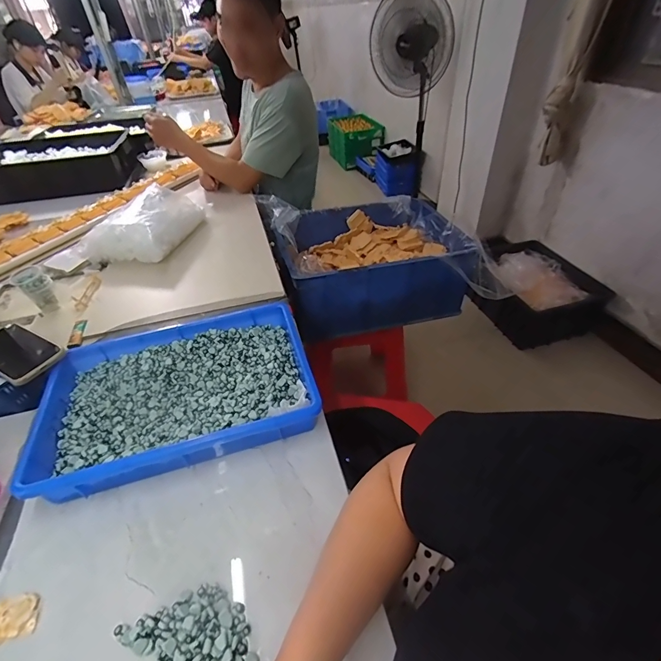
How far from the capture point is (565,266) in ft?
5.99

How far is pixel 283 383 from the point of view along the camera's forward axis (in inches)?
21.61

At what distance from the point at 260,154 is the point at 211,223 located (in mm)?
289

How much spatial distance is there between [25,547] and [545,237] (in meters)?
2.30

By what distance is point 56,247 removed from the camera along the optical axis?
40.37 inches

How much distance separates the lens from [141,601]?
0.39 m

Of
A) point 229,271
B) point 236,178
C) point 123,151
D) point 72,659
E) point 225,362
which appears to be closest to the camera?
point 72,659

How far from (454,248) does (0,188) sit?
1515 mm

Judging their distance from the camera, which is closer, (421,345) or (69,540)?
(69,540)

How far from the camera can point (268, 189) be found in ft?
4.68

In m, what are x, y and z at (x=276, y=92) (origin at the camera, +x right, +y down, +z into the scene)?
(-0.163, -0.717, 1.111)

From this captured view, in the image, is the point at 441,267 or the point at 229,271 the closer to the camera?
the point at 229,271

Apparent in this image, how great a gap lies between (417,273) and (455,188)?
1.47 m

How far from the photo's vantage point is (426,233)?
1.21 meters

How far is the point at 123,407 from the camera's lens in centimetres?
55.0

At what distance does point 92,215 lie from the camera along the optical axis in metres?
1.12

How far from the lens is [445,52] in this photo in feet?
6.97

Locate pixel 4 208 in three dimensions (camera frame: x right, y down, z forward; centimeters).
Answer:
(-111.3, -41.4, 125.8)

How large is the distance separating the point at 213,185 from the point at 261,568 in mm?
1209

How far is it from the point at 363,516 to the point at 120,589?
0.914 ft

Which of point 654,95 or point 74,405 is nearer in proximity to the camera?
point 74,405

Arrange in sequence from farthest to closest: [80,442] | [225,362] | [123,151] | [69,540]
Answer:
[123,151]
[225,362]
[80,442]
[69,540]

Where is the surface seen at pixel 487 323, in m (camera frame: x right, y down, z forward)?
(0.772, -0.034, 1.817)
